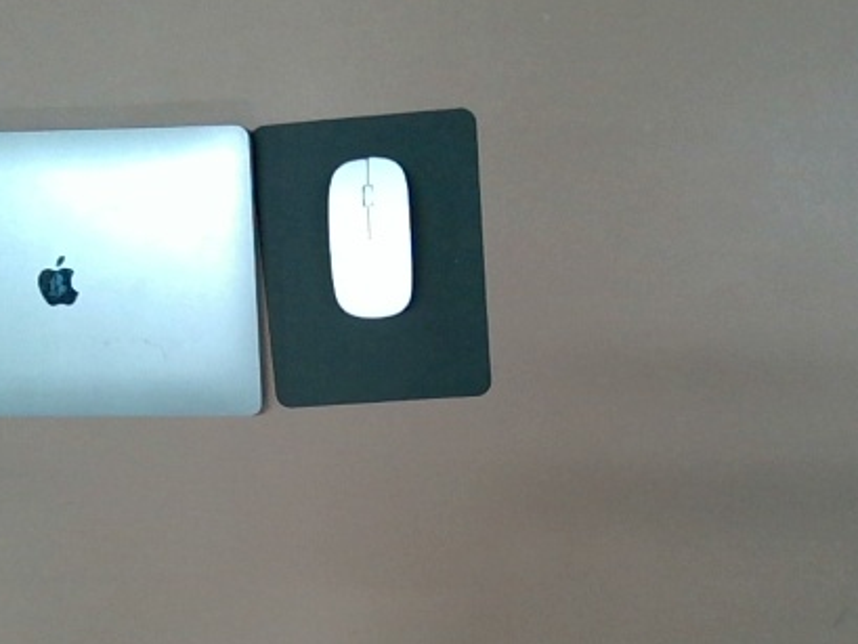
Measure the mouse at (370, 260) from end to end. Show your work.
True size ≈ 11.4 cm
Edges: (370, 158), (370, 317)
Size in the image = 317 − 158 = 159 px
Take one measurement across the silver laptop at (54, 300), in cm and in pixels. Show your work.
True size ≈ 20.9 cm
Edges: (50, 133), (58, 414)
Size in the image = √((58 − 50)² + (414 − 133)²) = 281 px
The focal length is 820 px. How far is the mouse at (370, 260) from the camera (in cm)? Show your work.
Distance = focal length × true size / size in the image = 820 × 11.4 / 159 = 58.8 cm
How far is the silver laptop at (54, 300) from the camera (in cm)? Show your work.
Distance = focal length × true size / size in the image = 820 × 20.9 / 281 = 61.0 cm
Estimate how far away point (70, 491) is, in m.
0.645
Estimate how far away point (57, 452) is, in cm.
63.9
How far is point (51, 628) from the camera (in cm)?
66.8
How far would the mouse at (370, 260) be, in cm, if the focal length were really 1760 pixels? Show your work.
Distance = focal length × true size / size in the image = 1760 × 11.4 / 159 = 126.2 cm
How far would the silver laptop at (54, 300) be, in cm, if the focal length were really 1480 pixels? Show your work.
Distance = focal length × true size / size in the image = 1480 × 20.9 / 281 = 110.1 cm
